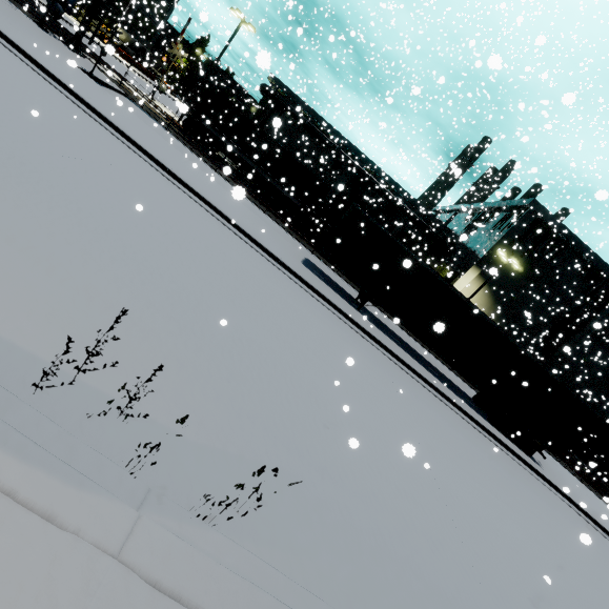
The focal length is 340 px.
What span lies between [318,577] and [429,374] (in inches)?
540

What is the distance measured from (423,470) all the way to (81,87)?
58.7 feet

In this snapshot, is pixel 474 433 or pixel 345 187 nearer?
pixel 474 433

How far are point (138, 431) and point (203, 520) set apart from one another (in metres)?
1.06

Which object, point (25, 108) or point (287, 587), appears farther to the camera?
point (25, 108)

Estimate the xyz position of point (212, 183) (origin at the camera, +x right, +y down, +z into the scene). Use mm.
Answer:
(-4631, -6114, 16604)

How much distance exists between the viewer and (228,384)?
508 centimetres

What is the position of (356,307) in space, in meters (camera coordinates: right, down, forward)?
(2.52, 0.13, 16.72)

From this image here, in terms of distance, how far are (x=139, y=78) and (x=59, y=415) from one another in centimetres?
5650

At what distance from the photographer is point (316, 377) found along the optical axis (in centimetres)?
755

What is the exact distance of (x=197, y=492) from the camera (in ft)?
11.0

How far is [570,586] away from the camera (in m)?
8.38

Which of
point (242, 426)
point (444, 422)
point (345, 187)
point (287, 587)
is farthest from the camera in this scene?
point (345, 187)

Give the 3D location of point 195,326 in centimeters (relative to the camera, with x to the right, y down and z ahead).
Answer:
(-186, 37, 567)

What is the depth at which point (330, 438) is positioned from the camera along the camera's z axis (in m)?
5.98

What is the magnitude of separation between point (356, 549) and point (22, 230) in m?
6.10

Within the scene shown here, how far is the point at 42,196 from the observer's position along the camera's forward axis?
5.51 metres

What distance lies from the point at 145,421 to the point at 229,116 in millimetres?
27493

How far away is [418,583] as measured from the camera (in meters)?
4.65

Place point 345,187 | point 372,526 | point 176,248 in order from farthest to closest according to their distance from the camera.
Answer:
point 345,187 > point 176,248 > point 372,526

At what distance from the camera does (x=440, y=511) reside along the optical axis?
6702 millimetres

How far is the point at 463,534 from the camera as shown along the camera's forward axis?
6.62 metres

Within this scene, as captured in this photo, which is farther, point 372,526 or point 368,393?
point 368,393
